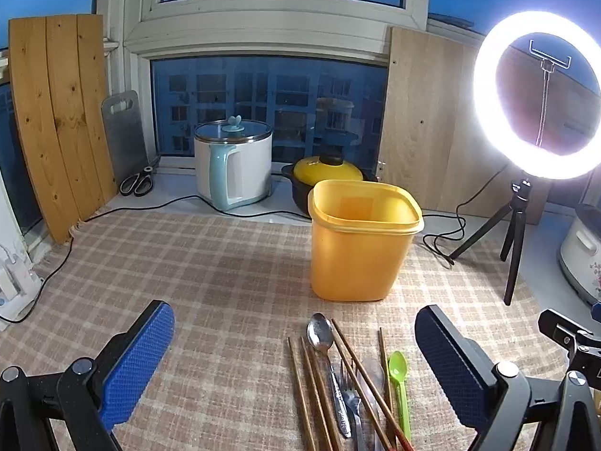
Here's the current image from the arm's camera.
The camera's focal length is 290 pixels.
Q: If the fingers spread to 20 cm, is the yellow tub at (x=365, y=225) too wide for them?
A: no
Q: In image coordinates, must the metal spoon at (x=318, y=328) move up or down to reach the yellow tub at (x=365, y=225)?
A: up
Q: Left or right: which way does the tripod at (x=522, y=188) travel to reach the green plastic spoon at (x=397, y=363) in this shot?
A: left
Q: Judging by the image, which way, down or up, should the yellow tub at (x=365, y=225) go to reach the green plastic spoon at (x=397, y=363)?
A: down
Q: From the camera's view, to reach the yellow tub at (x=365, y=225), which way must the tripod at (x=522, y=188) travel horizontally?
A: left
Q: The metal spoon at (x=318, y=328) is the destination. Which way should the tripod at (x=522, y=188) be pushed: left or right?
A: left
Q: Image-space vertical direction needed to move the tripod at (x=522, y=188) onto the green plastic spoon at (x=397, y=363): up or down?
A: down
